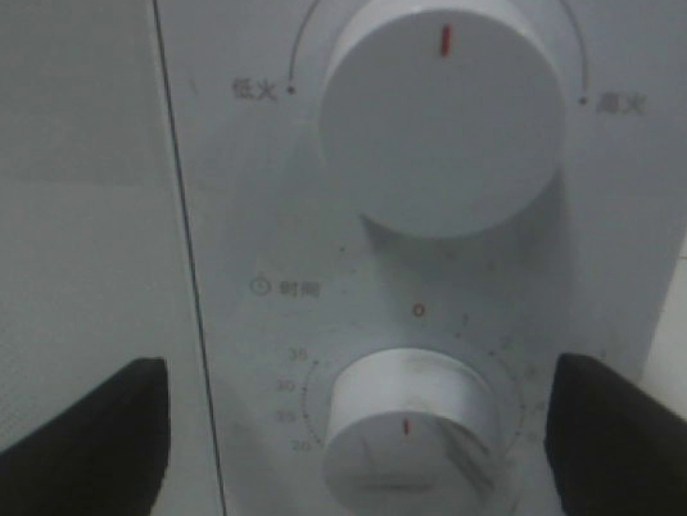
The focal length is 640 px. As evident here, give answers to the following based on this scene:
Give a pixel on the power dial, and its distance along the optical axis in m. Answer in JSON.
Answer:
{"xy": [443, 121], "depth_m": 0.091}

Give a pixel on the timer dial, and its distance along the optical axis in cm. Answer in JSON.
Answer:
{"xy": [405, 434], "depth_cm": 12.5}

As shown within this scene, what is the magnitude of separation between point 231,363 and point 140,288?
2.6cm

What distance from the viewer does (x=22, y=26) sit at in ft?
0.355

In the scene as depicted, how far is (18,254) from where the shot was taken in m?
0.134

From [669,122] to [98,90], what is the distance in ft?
0.318

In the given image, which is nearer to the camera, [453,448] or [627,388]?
[627,388]

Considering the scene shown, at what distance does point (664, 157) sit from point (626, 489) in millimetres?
54

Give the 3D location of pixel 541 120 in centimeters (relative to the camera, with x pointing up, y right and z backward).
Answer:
(1.9, 2.8, -8.9)

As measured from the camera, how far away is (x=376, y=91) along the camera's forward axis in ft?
0.294

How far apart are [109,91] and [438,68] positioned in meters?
0.059

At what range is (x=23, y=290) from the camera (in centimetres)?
13.9

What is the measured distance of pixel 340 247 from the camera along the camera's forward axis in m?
0.123

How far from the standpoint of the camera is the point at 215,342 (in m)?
0.140

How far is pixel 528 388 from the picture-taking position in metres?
0.137

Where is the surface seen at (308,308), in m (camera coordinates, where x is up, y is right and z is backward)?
(-0.010, -0.007, -0.132)

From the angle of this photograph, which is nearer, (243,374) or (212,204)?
(212,204)

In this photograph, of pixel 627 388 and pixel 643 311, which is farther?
pixel 643 311

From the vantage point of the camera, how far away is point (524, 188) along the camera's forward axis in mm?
95
